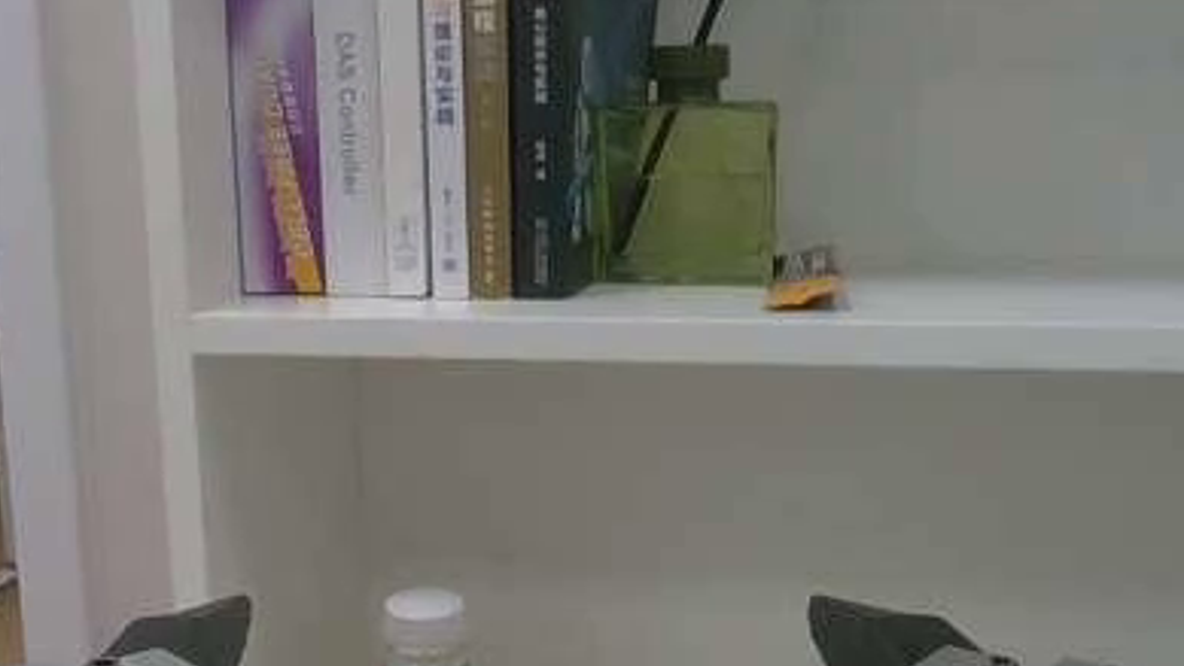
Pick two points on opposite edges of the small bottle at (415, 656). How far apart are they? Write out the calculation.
Physical size ≈ 3.9 cm
Edge pixels: (385, 656), (467, 656)
Size in pixels = 467 - 385 = 82 px
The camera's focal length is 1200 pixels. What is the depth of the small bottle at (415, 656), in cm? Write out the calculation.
Depth = focal length × physical size / size in pixels = 1200 × 3.9 / 82 = 57.1 cm
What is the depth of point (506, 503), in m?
0.769
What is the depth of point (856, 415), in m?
0.713
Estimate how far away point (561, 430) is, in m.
0.753
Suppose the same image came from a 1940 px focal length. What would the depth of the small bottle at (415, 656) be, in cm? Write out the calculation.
Depth = focal length × physical size / size in pixels = 1940 × 3.9 / 82 = 92.3 cm
